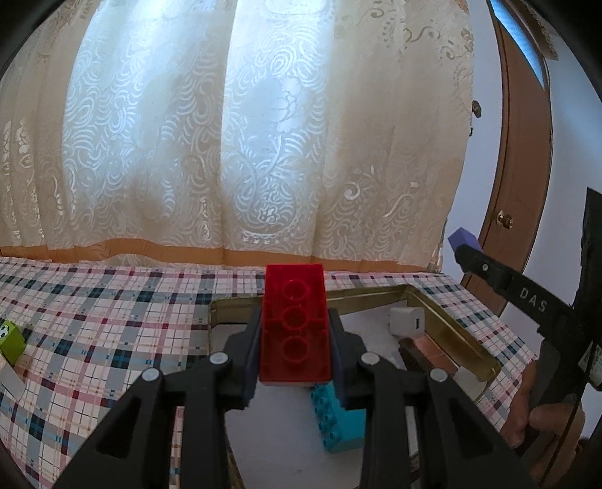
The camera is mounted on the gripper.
> Compared to the red brick located at <295, 324>, is the blue block located at <465, 241> down or up on screen?
up
> If the robot picked up the red brick located at <295, 324> and carried it to the gold-rimmed tray located at <448, 331>, would that object end up farther from the camera or closer to it than where it started?
farther
> Horizontally in the photo, is the path from the teal brick located at <339, 421> to the gold-rimmed tray located at <448, 331> to the right or to the left?
right
> What is the camera-frame offset (left/right, up/down, forward/back) of the teal brick located at <339, 421> relative to the red brick located at <295, 324>? Answer in meters.
right: 0.031, then down: 0.084, then forward: 0.021
